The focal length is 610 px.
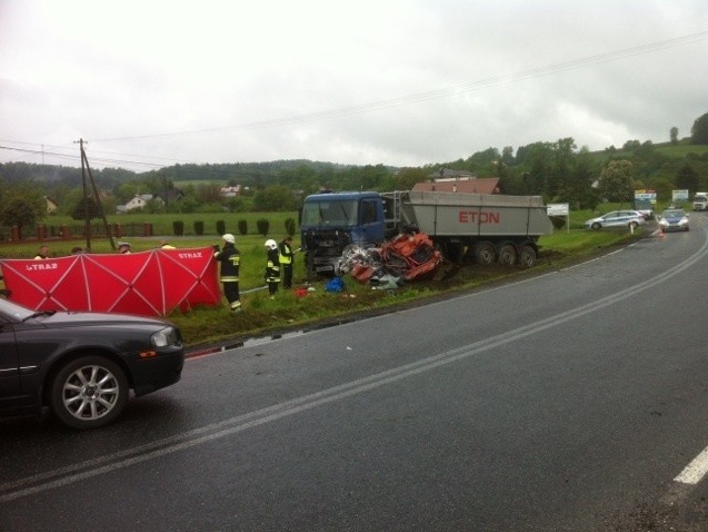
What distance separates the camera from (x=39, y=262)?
1036cm

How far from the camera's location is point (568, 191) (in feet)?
224

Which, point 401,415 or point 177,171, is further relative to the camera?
point 177,171

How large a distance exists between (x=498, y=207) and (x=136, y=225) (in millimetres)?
56696

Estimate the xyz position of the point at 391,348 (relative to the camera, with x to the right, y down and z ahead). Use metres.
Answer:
(0.55, 1.20, 8.82)

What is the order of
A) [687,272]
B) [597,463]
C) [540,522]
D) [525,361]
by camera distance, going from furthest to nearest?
[687,272] → [525,361] → [597,463] → [540,522]

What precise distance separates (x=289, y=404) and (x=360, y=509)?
2399mm

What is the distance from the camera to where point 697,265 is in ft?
64.3

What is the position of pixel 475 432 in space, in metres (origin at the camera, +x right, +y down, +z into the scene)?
(1.02, 1.40, 5.15)

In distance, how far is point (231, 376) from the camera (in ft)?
24.4

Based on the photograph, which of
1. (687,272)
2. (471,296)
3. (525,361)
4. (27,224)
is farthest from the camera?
(27,224)

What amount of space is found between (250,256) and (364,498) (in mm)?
24348

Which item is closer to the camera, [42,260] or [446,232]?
[42,260]

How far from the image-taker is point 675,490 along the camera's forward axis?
402cm

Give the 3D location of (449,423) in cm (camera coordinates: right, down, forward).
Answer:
(85, 139, 540)

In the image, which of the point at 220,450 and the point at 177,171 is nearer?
the point at 220,450

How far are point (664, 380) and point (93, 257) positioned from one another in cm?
917

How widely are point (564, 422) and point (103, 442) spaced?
3974 millimetres

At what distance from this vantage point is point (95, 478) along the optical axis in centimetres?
443

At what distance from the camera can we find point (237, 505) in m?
3.92

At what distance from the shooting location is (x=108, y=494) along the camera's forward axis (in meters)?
4.13

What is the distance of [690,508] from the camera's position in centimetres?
378

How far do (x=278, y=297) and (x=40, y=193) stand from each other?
68372mm
